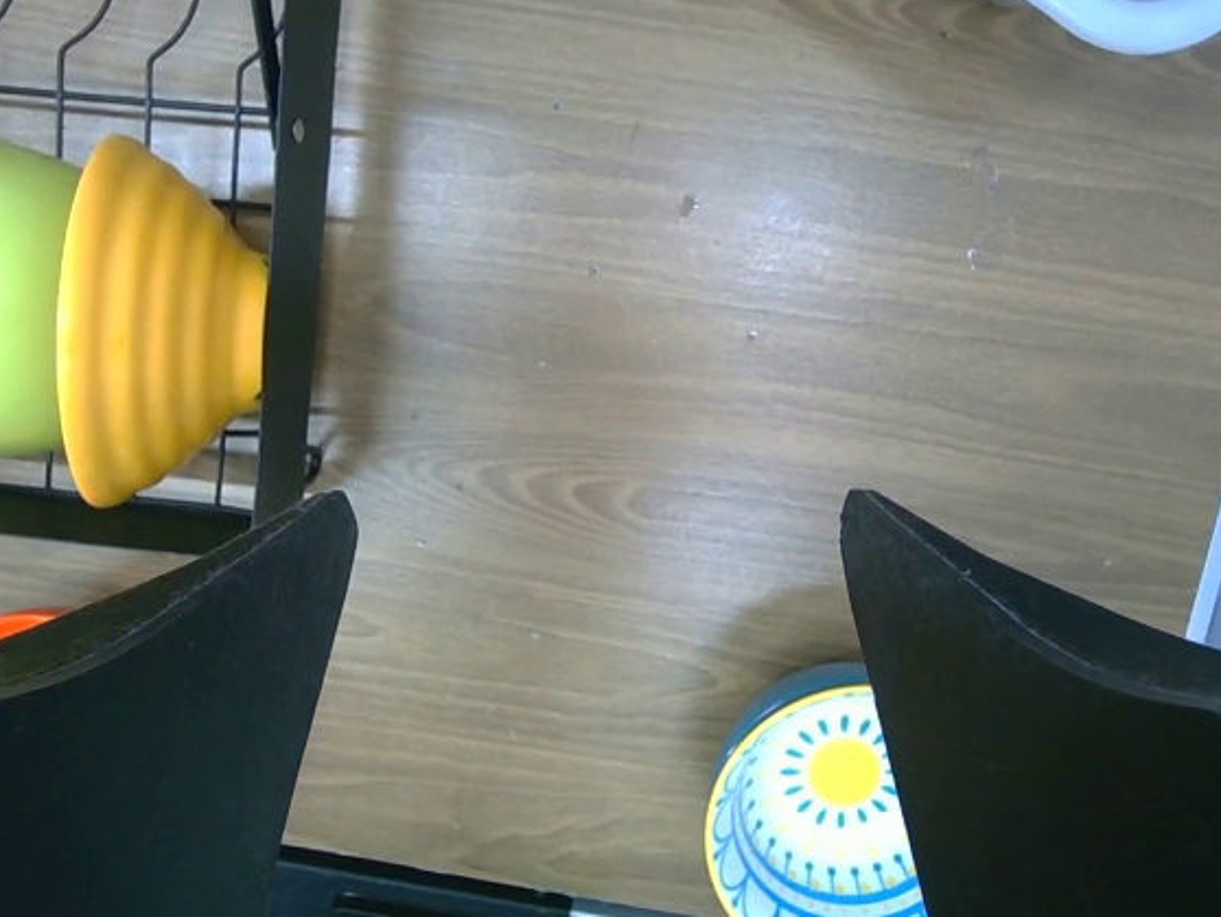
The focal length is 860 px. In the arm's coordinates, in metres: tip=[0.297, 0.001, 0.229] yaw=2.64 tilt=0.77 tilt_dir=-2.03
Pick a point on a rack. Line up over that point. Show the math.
Rack: pixel (75, 29)
Going straight down, the gripper lands at: (632, 391)
Error right in the image ~ -0.229 m
Error up in the image ~ 0.152 m
Image right, in the arm's axes = (cos(yaw), sin(yaw)) = (cos(2.64), sin(2.64)) = (-0.877, 0.481)
Image up, in the arm's axes = (-sin(yaw), cos(yaw)) = (-0.481, -0.877)
Move = error right * image right + error up * image up = -0.229 * (-0.877, 0.481) + 0.152 * (-0.481, -0.877) = (0.128, -0.243) m
New position = tip + move = (0.297, 0.001) + (0.128, -0.243) = (0.425, -0.242) m
Length of the move = sqrt(0.128**2 + (-0.243)**2) = 0.275 m
Lined up before the move (within 0.02 m)? 0.275 >= 0.02, so no
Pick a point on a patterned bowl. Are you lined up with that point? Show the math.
Patterned bowl: pixel (804, 828)
Going straight down, the gripper lands at: (632, 391)
Error right in the image ~ 0.073 m
Error up in the image ~ -0.189 m
Image right, in the arm's axes = (cos(yaw), sin(yaw)) = (cos(2.64), sin(2.64)) = (-0.877, 0.481)
Image up, in the arm's axes = (-sin(yaw), cos(yaw)) = (-0.481, -0.877)
Move = error right * image right + error up * image up = 0.073 * (-0.877, 0.481) + (-0.189) * (-0.481, -0.877) = (0.027, 0.201) m
New position = tip + move = (0.297, 0.001) + (0.027, 0.201) = (0.324, 0.202) m
Length of the move = sqrt(0.027**2 + 0.201**2) = 0.203 m
Lined up (within 0.02 m)? 0.203 >= 0.02, so no
